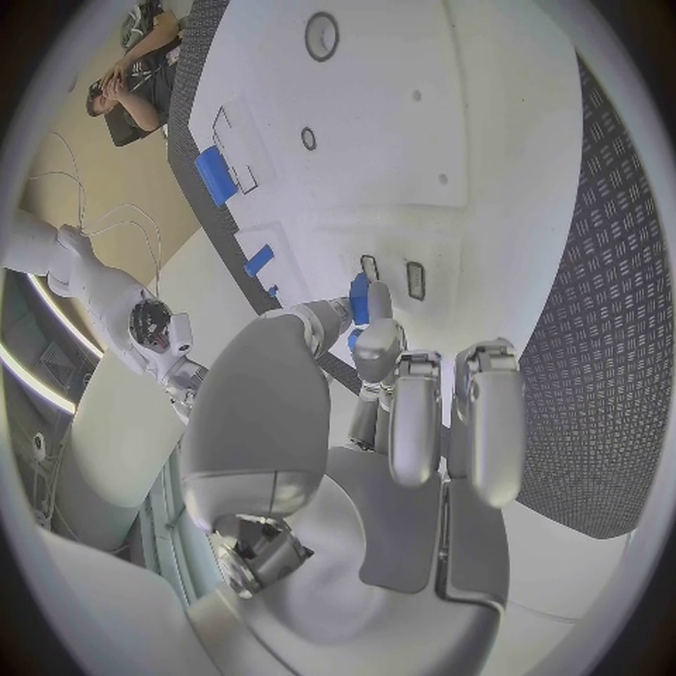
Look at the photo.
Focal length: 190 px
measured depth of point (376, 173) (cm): 8.4
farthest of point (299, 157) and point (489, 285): point (299, 157)
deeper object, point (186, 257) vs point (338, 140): point (186, 257)
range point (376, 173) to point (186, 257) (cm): 157.1
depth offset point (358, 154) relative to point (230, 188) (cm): -10.2
